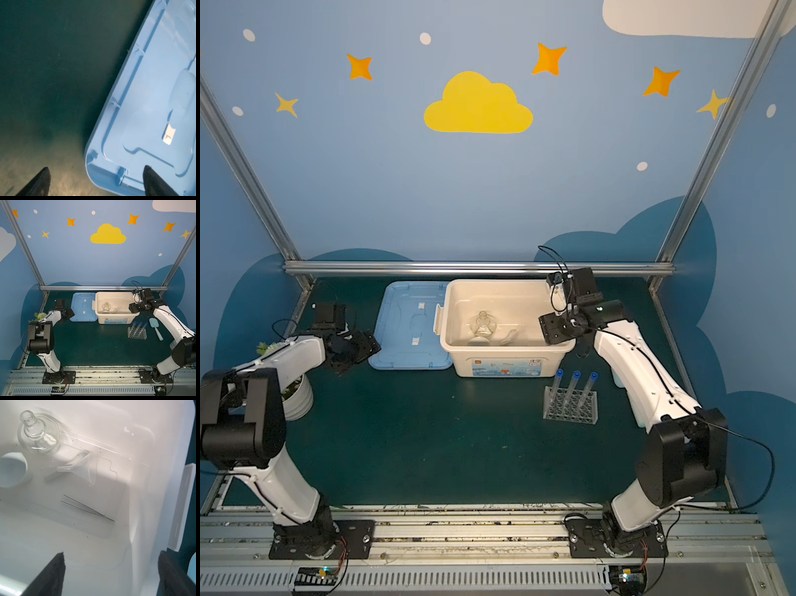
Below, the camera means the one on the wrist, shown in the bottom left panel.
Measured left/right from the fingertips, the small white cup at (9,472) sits 17.3 cm left.
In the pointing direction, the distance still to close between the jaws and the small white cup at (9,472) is 16.0 cm.
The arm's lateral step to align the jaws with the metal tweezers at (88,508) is 4.1 cm left.
